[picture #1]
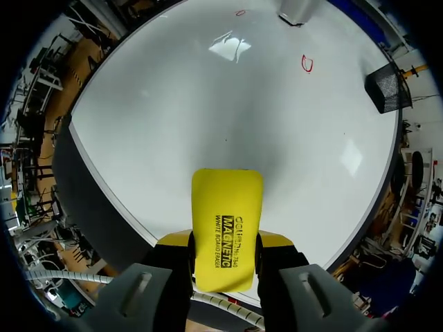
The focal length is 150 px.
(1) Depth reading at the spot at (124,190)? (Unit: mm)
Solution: 166 millimetres
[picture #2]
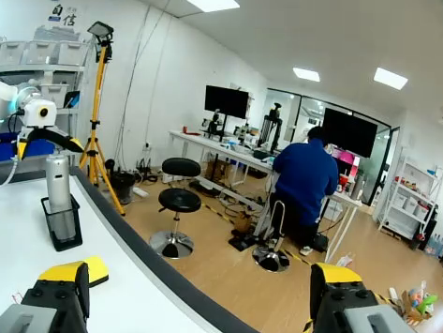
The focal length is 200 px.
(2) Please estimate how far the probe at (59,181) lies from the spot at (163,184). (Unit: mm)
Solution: 2539 millimetres
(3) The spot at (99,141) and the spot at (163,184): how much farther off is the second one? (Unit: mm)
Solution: 453 millimetres
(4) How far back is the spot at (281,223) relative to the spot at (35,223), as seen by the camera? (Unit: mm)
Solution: 1098 millimetres
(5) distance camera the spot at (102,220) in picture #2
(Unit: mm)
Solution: 437 millimetres
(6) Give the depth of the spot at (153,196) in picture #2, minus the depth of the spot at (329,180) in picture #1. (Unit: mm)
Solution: 2165 millimetres
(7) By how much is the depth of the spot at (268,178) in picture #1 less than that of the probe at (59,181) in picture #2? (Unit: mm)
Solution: 111 millimetres
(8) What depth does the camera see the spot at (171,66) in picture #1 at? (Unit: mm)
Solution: 156 millimetres
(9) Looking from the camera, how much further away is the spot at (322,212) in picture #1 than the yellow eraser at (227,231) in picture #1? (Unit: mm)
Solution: 79 millimetres
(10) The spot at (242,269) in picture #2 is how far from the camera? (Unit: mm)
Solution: 1463 millimetres
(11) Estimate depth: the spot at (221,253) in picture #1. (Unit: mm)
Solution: 88 millimetres
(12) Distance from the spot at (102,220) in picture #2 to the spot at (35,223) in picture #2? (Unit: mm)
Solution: 198 millimetres
